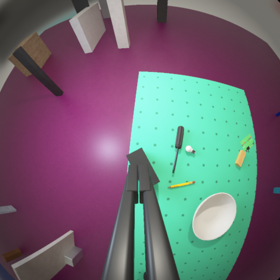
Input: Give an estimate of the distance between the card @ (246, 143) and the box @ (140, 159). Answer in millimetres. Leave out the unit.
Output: 461
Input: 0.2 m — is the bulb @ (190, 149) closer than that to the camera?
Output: nope
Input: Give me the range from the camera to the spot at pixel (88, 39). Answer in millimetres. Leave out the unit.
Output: 1272
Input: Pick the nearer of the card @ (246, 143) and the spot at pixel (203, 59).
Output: card @ (246, 143)
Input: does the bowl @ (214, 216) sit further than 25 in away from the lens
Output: nope
